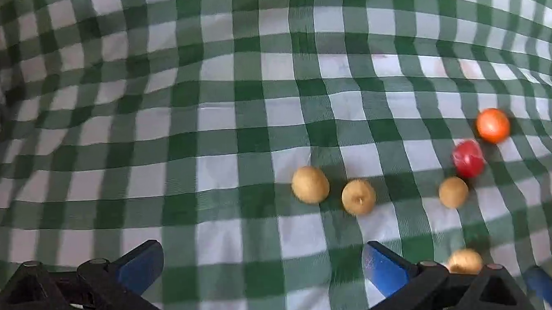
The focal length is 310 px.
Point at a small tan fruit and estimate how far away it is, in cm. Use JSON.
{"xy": [310, 185], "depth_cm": 21.2}
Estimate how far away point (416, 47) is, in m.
0.297
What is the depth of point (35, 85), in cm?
28.4
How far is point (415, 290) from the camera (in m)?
0.076
